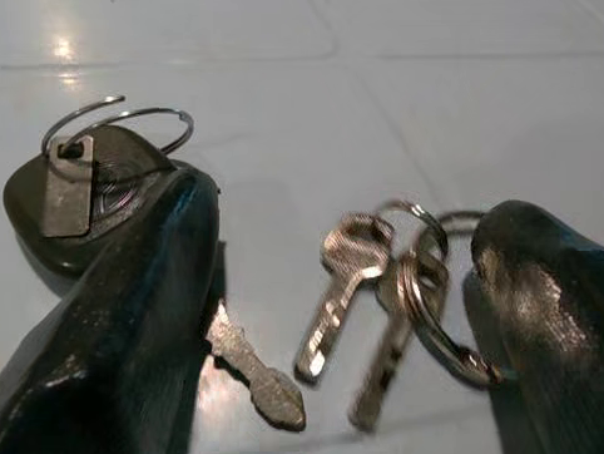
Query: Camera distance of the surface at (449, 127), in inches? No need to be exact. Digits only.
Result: 6
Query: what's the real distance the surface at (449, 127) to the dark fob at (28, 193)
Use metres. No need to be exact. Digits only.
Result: 0.11
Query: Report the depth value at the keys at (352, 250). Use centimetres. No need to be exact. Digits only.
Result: 11
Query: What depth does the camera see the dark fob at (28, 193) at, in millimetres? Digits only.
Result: 103
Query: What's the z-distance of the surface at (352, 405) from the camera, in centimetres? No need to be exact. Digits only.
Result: 9
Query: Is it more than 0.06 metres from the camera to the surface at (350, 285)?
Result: Yep
